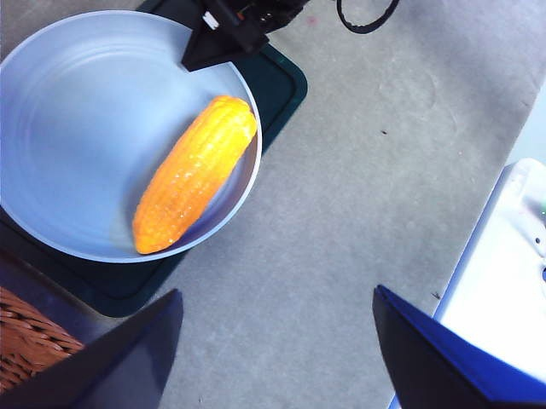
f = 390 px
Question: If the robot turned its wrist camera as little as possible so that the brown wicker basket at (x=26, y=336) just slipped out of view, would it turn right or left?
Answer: Right.

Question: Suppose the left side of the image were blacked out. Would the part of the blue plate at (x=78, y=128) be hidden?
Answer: Yes.

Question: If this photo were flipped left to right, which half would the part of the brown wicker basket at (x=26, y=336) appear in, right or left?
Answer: Right.

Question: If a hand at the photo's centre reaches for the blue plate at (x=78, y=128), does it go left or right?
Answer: Left.

